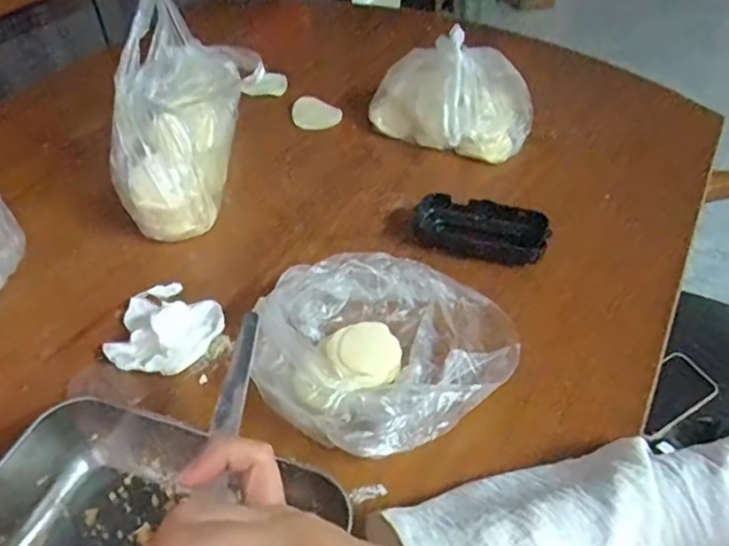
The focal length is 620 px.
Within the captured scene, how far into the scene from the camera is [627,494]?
309 millimetres

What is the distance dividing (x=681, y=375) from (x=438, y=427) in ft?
2.050

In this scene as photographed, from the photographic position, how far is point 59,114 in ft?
2.675

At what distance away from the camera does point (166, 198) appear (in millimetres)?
510

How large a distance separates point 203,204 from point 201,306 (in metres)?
0.102

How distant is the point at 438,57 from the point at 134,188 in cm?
30.9

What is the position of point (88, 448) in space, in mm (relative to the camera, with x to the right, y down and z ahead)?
(-167, 106, 379)

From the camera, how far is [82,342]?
46.4 centimetres

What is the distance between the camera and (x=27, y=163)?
0.805 metres

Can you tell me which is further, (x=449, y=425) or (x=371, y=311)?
(x=371, y=311)

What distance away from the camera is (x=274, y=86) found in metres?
0.722

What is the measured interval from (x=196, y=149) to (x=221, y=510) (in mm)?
351

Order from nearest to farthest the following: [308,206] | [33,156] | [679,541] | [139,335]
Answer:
1. [679,541]
2. [139,335]
3. [308,206]
4. [33,156]

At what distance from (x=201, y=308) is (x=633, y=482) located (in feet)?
1.020

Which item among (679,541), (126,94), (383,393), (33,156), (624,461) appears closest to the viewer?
(679,541)

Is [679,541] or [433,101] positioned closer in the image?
[679,541]

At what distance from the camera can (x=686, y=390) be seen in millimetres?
849

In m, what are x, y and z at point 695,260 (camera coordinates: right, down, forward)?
(0.988, -0.038, 1.831)

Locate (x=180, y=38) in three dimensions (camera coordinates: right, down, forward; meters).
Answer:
(-0.175, -0.223, 0.592)

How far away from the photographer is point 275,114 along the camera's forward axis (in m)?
0.683

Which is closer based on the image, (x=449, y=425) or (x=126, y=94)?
(x=449, y=425)

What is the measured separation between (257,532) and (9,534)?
20.9cm

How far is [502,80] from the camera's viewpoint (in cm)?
60.3
